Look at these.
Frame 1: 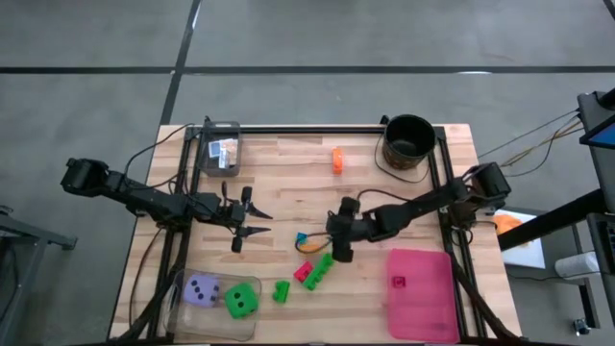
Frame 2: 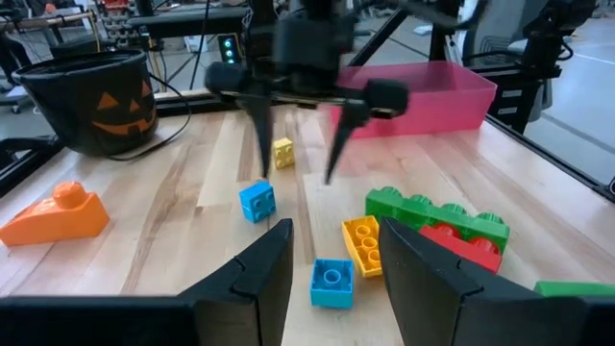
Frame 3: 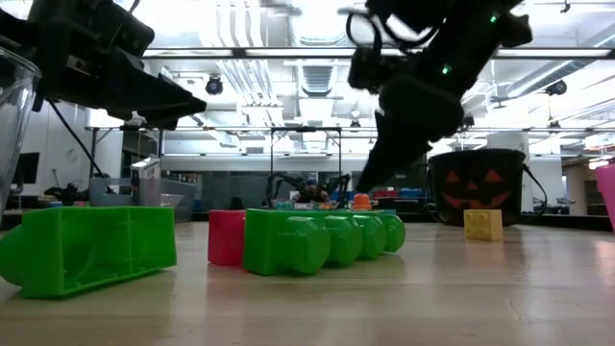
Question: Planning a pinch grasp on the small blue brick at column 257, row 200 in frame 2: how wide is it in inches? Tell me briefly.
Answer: Probably around 1.4 inches.

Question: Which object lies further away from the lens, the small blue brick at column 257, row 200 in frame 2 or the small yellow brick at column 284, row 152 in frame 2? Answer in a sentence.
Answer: The small yellow brick is farther.

